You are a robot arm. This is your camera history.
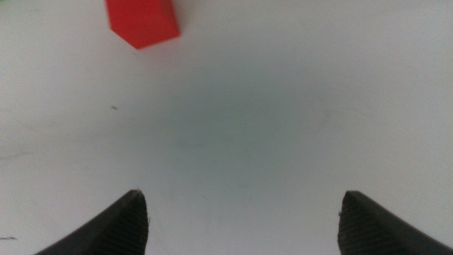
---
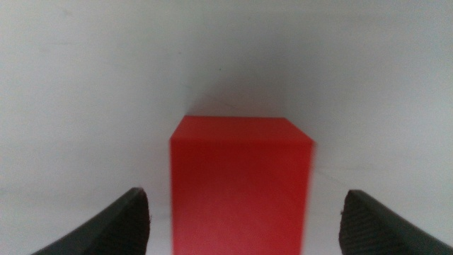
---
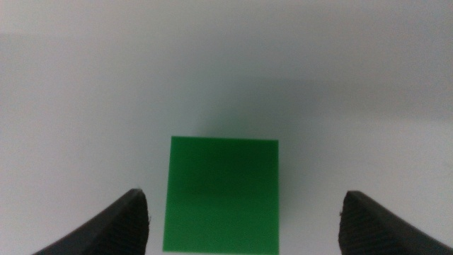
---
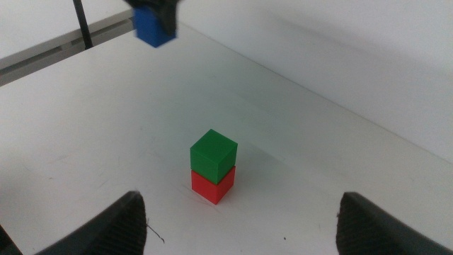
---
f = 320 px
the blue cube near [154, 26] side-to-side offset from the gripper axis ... 0.12 m left
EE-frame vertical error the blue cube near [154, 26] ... 0.05 m up
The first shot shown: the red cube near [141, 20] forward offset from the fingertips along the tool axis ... 0.20 m
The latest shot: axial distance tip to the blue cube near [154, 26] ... 0.40 m
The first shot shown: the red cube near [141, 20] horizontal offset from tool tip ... 0.08 m left
